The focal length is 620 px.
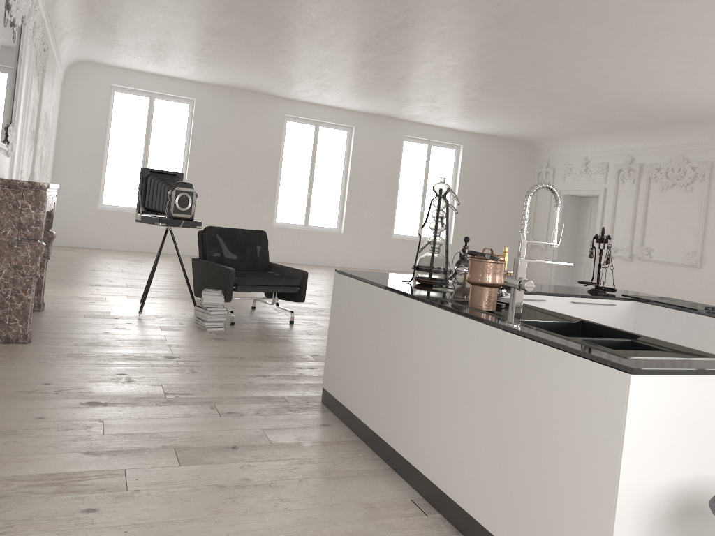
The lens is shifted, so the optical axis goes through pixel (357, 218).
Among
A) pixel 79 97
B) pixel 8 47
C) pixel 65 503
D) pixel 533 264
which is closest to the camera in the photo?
pixel 65 503

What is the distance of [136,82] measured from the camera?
43.0ft

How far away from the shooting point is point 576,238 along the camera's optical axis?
16073mm

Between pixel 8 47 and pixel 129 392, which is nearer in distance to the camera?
pixel 129 392

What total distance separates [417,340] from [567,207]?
13.9 meters

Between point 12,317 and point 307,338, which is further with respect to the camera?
point 307,338

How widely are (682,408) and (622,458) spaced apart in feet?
0.89

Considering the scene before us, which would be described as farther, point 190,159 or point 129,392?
point 190,159

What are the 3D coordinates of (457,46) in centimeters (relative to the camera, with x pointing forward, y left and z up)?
(877, -142, 245)

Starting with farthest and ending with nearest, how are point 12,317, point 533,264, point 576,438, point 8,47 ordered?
point 533,264
point 8,47
point 12,317
point 576,438

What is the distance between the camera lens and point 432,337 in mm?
2877

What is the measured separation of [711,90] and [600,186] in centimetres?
529

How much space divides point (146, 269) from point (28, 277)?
570 cm

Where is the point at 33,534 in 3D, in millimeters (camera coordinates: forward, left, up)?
(2183, 1147, -1117)

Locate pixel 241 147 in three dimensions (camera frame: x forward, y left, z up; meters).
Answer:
(14.04, 2.63, 1.62)

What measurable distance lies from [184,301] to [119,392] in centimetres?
373

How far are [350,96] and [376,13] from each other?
5.56 meters

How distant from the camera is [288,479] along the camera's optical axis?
286 centimetres

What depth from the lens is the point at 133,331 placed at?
5.57m

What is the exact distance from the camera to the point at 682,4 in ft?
21.1

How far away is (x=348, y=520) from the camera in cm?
253

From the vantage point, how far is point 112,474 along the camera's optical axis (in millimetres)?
2713

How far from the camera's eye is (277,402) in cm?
398
